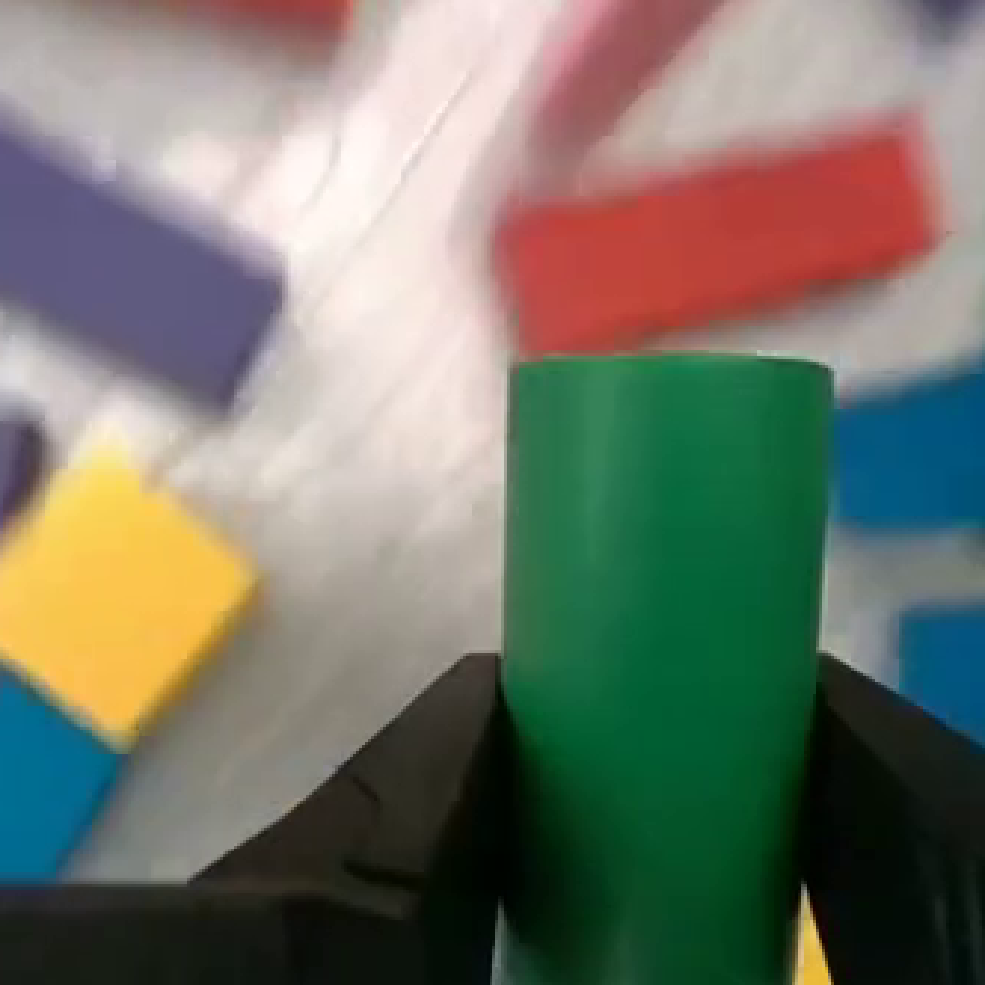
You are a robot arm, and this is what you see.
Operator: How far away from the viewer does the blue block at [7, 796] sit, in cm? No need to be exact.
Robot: approx. 14 centimetres
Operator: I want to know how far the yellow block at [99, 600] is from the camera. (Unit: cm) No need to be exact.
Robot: approx. 13 centimetres
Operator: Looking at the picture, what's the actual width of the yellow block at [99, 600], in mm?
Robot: approx. 30 millimetres
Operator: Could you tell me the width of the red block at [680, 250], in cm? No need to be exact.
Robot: approx. 3 centimetres
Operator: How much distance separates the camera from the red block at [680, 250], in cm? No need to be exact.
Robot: approx. 17 centimetres
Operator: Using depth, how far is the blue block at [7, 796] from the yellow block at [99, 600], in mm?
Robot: approx. 35 millimetres
